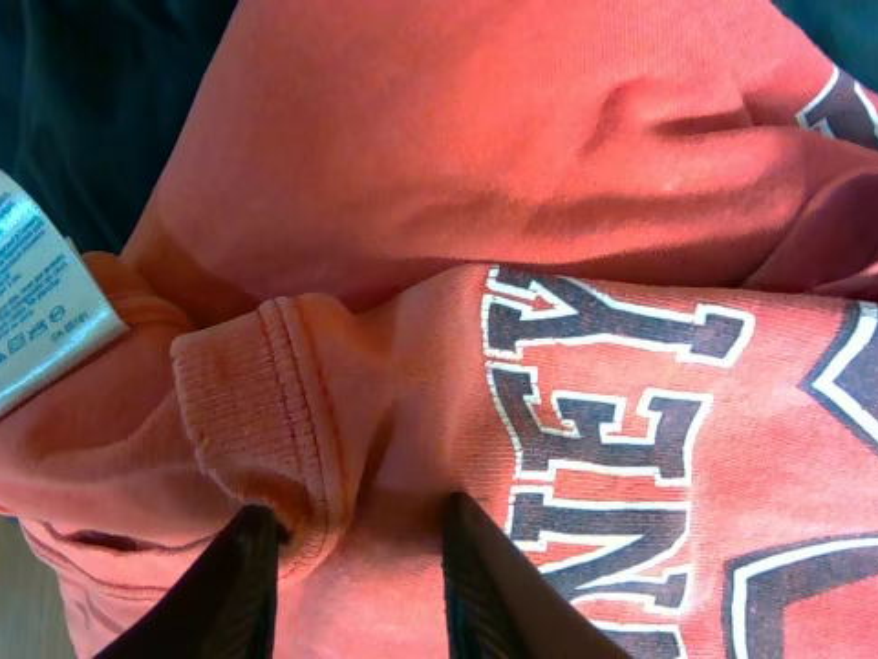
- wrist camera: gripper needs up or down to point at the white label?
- Up
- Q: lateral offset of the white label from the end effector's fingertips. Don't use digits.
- Left by six centimetres
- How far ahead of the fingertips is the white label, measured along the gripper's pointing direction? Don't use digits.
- Two centimetres
